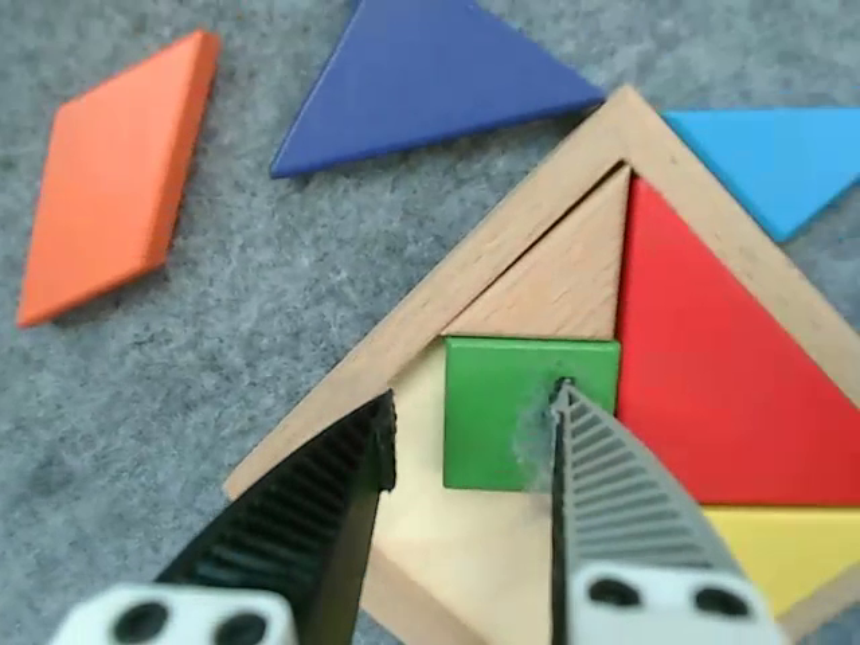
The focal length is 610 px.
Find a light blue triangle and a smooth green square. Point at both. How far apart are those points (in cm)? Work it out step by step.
Light blue triangle: at (786, 160), depth: about 11.1 cm
Smooth green square: at (500, 379), depth: about 12.5 cm
Difference in the image plane: about 6.5 cm
Depth difference = 12.5 - 11.1 = 1.4 cm
Distance = sqrt(difference in the image plane^2 + depth difference^2) = sqrt(6.5^2 + 1.4^2) = 6.6 cm
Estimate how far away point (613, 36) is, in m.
0.115
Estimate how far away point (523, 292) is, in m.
0.121
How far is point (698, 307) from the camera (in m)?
0.118
